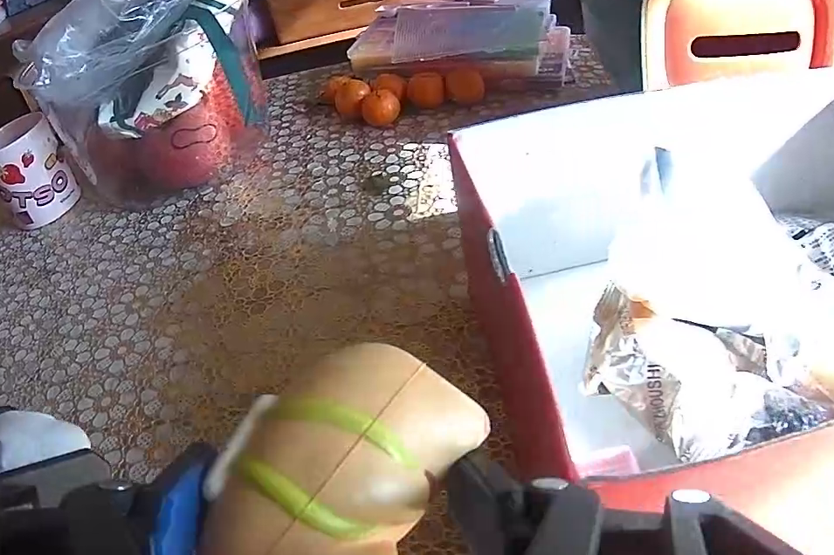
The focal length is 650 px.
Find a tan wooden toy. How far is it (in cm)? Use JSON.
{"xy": [327, 473], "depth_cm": 11.3}
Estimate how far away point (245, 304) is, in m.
0.431
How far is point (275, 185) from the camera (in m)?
0.532
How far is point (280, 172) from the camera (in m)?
0.546
